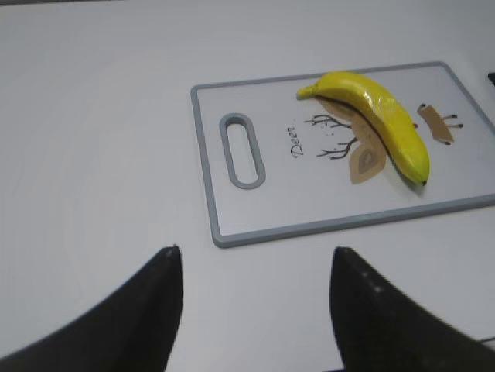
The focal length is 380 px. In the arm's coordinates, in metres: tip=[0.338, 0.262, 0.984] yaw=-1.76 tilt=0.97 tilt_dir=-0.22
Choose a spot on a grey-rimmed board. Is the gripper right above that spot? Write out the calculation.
Grey-rimmed board: pixel (224, 209)
Where the gripper would land: below the image
Gap right in the image ≈ -0.017 m
Gap up in the image ≈ 0.154 m
Image right, in the arm's axes = (cos(yaw), sin(yaw)) = (cos(-1.76), sin(-1.76)) = (-0.188, -0.982)
Image up, in the arm's axes = (-sin(yaw), cos(yaw)) = (0.982, -0.188)
Move = gap right × image right + gap up × image up = -0.017 × (-0.188, -0.982) + 0.154 × (0.982, -0.188) = (0.154, -0.012) m
New position = tip + move = (0.338, 0.262) + (0.154, -0.012) = (0.492, 0.250) m
Distance to move = √(0.154² + (-0.012)²) = 0.154 m
Lined up (within 0.02 m)? 0.154 ≥ 0.02, so no
